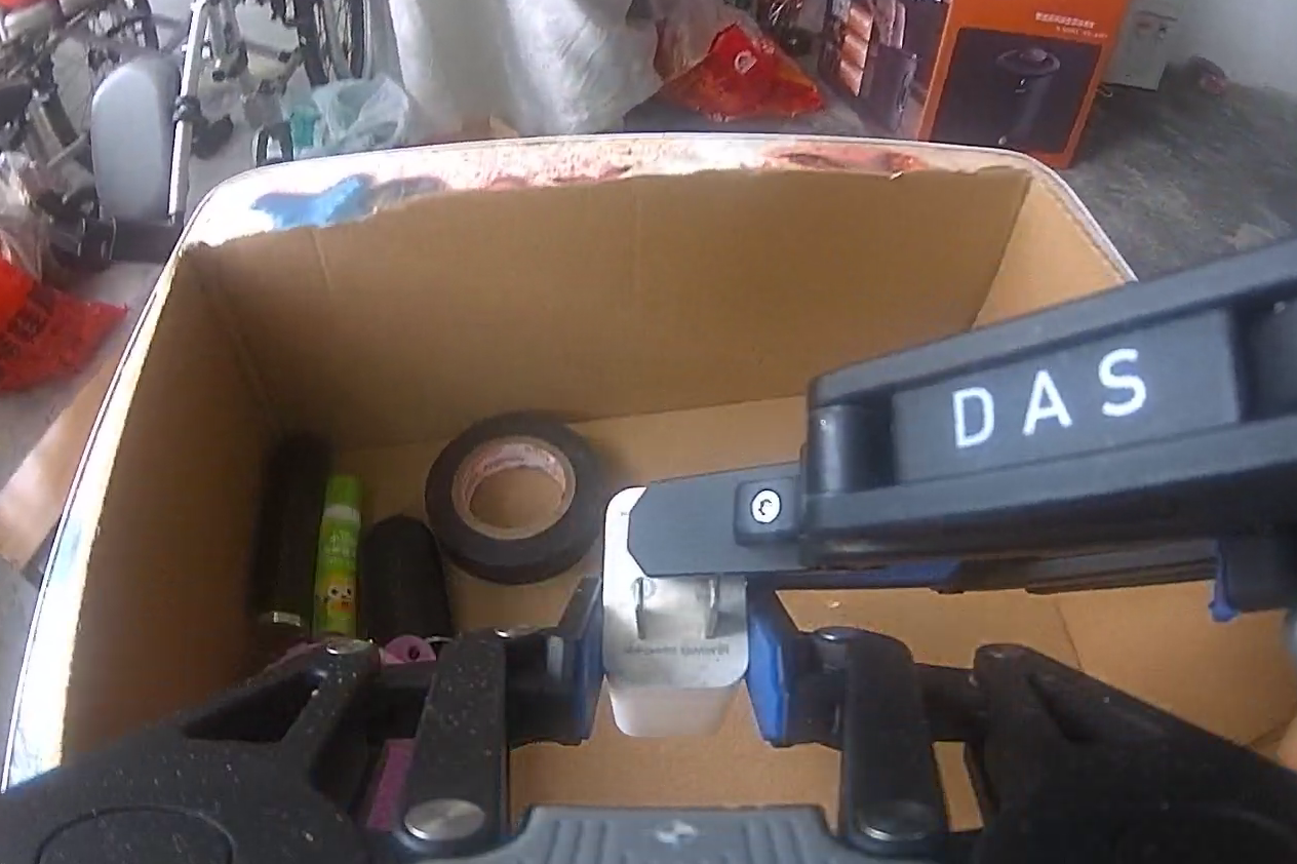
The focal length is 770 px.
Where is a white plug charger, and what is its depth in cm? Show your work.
Location: (672, 642)
Edges: (603, 614), (746, 611)
Size in pixels = √((746 − 603)² + (614 − 611)²) = 143 px
Actual size ≈ 2.3 cm
Distance from the camera = focal length × actual size / size in pixels = 770 × 2.3 / 143 = 12.4 cm
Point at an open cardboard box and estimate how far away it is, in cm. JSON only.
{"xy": [626, 293], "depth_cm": 27.4}
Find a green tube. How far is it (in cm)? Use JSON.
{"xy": [341, 555], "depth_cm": 25.4}
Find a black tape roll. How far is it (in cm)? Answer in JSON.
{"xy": [518, 494], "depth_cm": 28.6}
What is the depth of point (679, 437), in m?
0.315
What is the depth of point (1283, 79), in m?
2.018
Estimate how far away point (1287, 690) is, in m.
0.156
